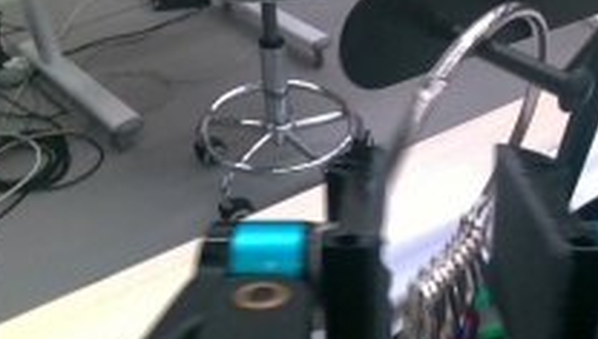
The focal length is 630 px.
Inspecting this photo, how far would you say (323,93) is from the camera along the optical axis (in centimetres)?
140.5

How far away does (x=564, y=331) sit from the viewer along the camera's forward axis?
7.5 centimetres

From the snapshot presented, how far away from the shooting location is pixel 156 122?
5.116 feet

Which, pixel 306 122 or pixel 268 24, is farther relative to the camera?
pixel 306 122

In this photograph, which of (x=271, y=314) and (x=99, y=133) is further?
(x=99, y=133)

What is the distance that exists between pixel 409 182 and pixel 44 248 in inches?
40.20

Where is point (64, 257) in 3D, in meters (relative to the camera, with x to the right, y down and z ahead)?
(-0.433, 0.166, 1.234)

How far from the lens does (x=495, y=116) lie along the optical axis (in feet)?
1.511

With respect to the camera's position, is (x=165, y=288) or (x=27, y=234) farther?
(x=27, y=234)

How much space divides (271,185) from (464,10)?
1206mm

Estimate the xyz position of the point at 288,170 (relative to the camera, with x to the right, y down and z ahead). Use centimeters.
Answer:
(-1.7, 0.4, 134.3)

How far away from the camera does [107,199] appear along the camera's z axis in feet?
4.426

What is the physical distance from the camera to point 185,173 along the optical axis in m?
1.402

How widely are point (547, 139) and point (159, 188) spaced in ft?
3.493

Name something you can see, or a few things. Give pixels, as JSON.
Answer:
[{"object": "big thin silver wire ring", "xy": [487, 79]}]

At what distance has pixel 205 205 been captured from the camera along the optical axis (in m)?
1.324

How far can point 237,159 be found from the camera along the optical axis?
1396 mm

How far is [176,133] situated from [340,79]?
453 mm
